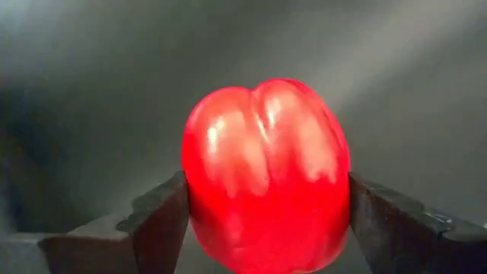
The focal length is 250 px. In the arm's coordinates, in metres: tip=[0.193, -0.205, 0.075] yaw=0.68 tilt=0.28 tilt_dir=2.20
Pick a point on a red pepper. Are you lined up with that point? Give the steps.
Red pepper: at (265, 175)
Going straight down, the gripper lands at: (268, 182)
Offset right in the picture ~ -0.003 m
Offset up in the picture ~ 0.008 m
Picture right, in the arm's axes = (cos(yaw), sin(yaw)) = (cos(0.68), sin(0.68)) = (0.778, 0.629)
Picture up, in the arm's axes = (-sin(yaw), cos(yaw)) = (-0.629, 0.778)
Move = offset right * picture right + offset up * picture up = -0.003 * (0.778, 0.629) + 0.008 * (-0.629, 0.778) = (-0.007, 0.004) m
Goal = tip + move = (0.193, -0.205) + (-0.007, 0.004) = (0.186, -0.201) m
Distance to move = sqrt((-0.007)**2 + 0.004**2) = 0.008 m
Lined up (within 0.02 m)? 0.008 < 0.02, so yes
